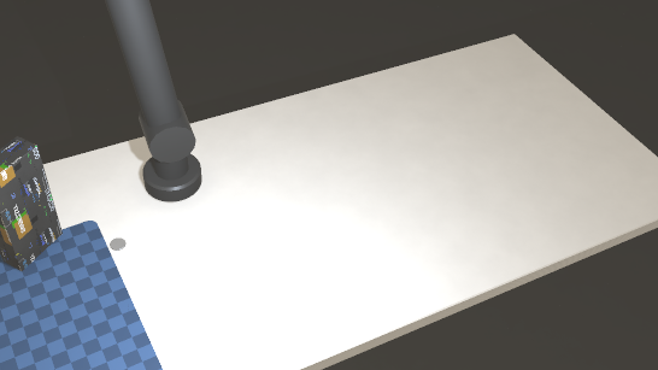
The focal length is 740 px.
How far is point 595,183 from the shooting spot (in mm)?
1334

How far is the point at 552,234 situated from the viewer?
1245mm

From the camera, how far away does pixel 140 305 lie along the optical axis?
109.8cm

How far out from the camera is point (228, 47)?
2.853 meters

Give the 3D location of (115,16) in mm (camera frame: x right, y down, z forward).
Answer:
(-289, -228, 990)

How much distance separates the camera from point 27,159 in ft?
3.393

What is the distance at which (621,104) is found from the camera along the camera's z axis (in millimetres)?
2747

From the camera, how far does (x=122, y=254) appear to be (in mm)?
1160

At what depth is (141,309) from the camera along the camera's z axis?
3.590 feet

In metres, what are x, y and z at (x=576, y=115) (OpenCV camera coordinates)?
(0.484, -0.137, 1.464)

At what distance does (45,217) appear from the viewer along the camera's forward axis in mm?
1123
